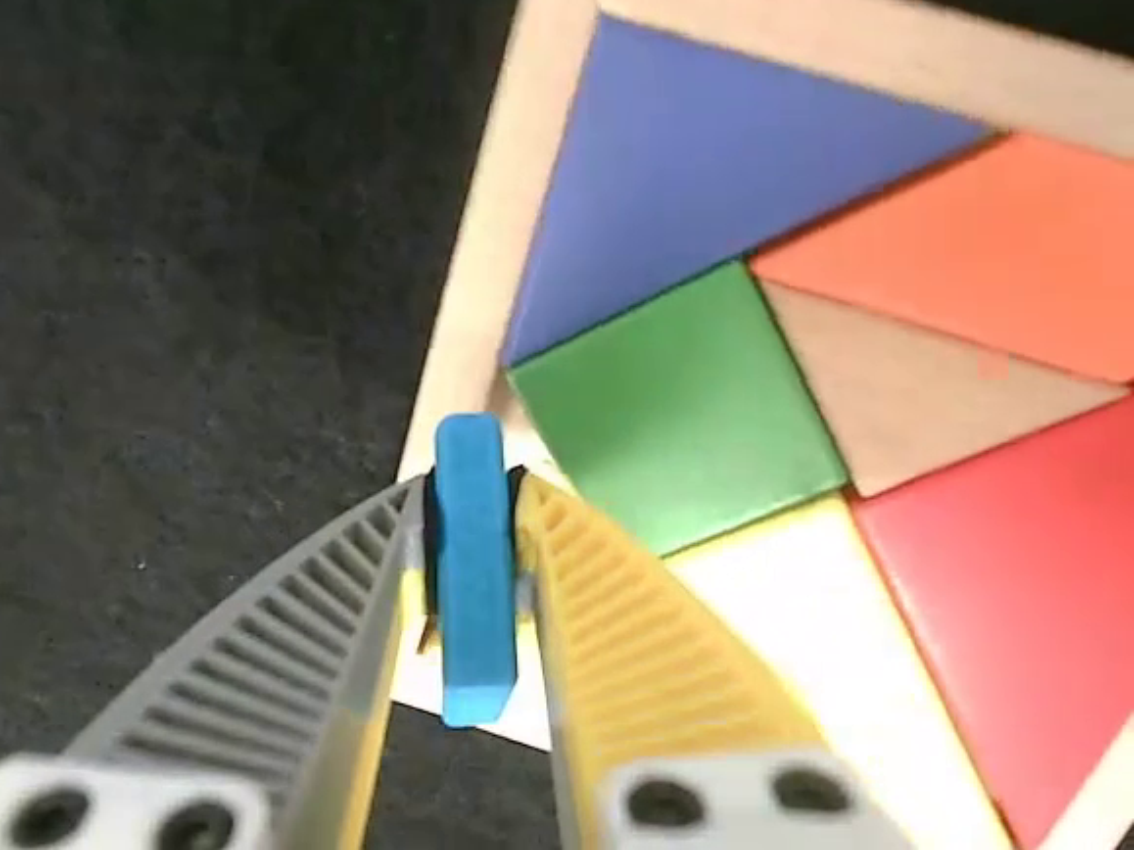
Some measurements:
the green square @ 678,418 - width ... 3.4 cm
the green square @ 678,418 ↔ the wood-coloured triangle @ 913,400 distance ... 3.0 cm
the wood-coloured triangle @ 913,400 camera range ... 11.7 cm
